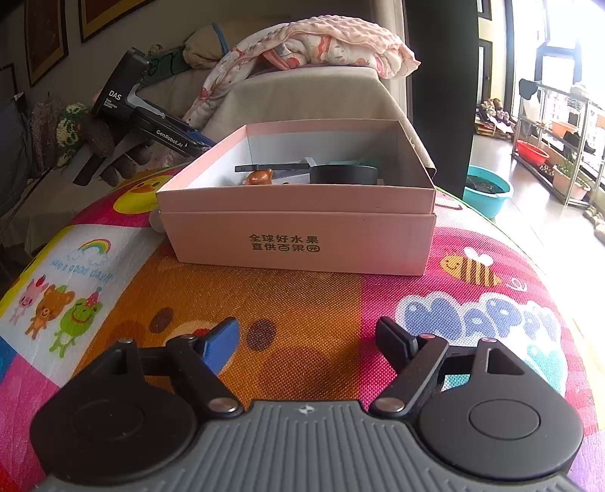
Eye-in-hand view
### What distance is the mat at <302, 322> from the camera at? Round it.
Roughly 0.17 m

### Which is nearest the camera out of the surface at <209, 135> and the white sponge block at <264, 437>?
Not in view

